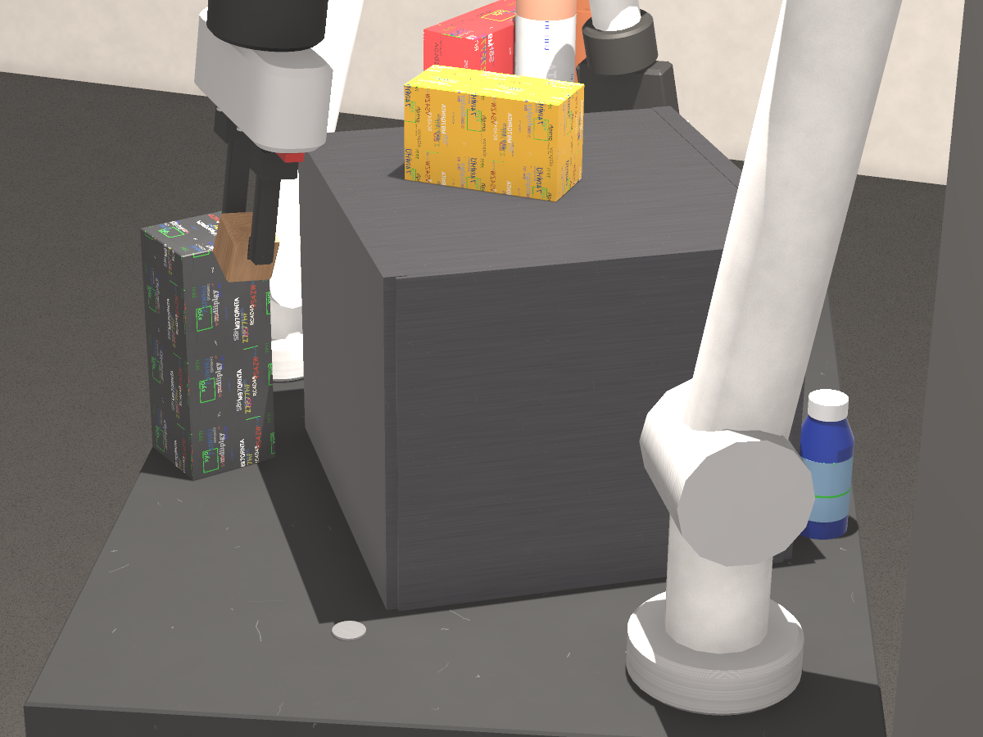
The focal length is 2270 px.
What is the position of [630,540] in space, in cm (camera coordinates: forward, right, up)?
(166.0, 10.1, -12.6)

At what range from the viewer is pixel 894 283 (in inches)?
179.84

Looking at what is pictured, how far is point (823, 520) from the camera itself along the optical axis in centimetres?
172.9

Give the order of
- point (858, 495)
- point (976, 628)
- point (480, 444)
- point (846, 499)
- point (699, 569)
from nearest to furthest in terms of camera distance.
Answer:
point (699, 569)
point (480, 444)
point (846, 499)
point (976, 628)
point (858, 495)

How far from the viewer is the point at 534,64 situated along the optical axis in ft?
7.336

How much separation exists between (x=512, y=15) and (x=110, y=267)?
8.057 ft

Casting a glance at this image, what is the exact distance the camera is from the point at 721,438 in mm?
1446

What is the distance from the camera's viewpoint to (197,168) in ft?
16.912

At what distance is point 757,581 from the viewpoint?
150.5 centimetres

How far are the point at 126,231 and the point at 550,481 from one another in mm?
3290

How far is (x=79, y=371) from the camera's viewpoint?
414.2 centimetres

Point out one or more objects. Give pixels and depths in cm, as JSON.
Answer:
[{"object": "cube", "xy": [237, 249], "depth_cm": 135.2}, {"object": "box", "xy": [206, 353], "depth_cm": 177.7}]

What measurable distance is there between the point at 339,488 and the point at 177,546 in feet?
0.452

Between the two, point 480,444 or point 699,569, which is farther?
point 480,444

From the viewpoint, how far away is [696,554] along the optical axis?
4.899 feet

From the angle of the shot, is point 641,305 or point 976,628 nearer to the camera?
point 641,305

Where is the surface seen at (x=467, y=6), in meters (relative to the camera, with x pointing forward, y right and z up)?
(5.316, -0.057, 0.848)
